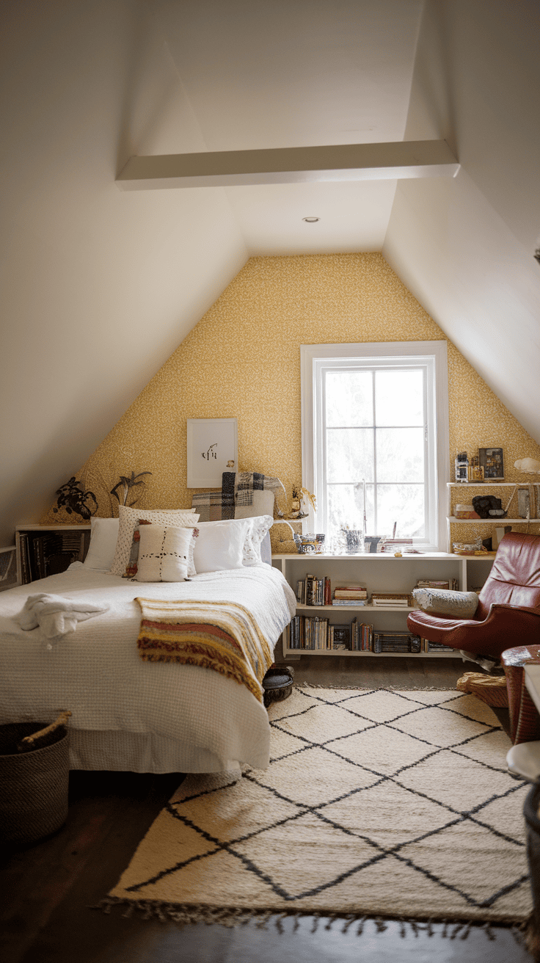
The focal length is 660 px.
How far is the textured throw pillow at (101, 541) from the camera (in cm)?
423.0
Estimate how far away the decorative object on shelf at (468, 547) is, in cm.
448.0
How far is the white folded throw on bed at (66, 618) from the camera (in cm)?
262.5
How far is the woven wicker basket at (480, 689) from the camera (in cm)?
351.6
